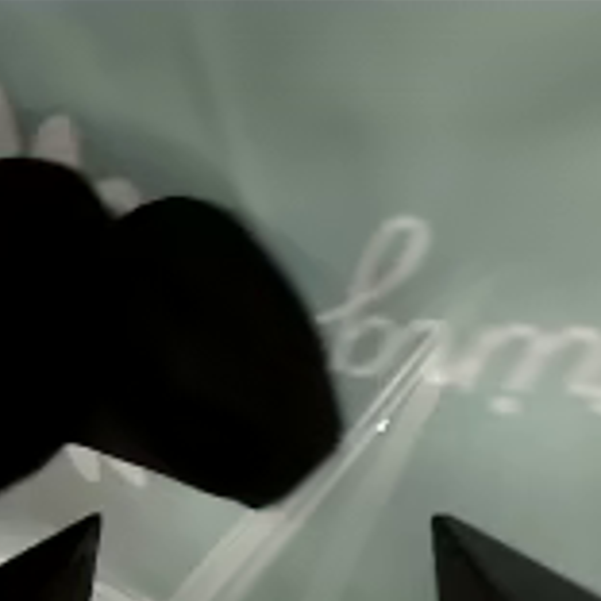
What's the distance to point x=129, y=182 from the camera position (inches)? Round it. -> 9 in
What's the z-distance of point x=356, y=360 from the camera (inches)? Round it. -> 8 in
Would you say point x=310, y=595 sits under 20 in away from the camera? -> yes
